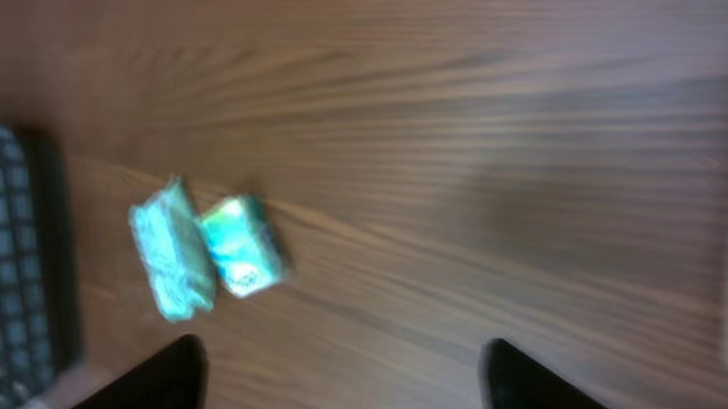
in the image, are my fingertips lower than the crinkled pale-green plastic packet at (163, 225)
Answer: yes
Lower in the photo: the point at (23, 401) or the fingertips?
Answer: the point at (23, 401)
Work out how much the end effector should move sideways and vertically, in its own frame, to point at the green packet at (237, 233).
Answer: 0.093 m to the left, then 0.078 m down
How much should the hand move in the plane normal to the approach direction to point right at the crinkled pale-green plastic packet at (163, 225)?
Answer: 0.176 m to the left, then 0.091 m down
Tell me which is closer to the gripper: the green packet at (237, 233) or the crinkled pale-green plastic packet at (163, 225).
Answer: green packet
